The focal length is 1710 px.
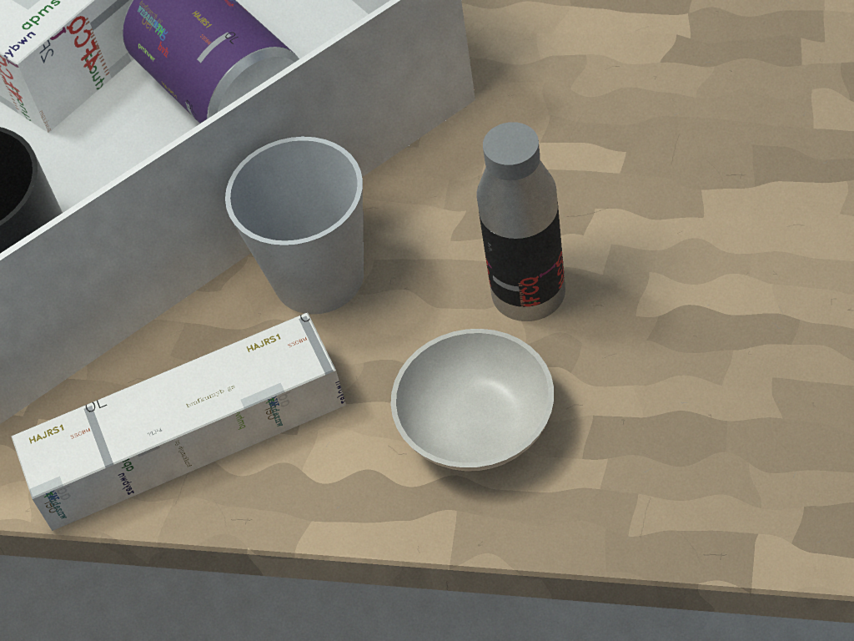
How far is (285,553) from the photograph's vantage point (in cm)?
94.0

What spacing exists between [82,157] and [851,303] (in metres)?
0.500

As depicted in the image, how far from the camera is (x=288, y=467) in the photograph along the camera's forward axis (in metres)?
0.971

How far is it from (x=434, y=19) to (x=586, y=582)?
35.5 centimetres

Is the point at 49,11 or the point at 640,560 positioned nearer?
the point at 640,560

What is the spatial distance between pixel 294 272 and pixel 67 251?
0.422 feet

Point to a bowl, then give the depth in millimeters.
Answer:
(472,399), 977 millimeters

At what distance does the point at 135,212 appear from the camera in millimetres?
972

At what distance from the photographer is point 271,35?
108.2cm

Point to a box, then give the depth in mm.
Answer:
(178, 421), 951 mm

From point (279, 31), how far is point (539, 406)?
364mm

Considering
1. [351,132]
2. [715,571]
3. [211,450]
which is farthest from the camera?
[351,132]

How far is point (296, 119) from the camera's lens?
101.2 centimetres

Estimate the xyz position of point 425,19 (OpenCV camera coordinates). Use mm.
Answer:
(-1, -182, 1031)

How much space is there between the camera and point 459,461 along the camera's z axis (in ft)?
3.112

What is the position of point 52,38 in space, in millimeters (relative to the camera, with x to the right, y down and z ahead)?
(-241, -181, 1098)

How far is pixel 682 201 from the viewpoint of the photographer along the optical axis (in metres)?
1.046

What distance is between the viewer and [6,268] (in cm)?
93.4

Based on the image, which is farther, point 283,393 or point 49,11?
point 49,11
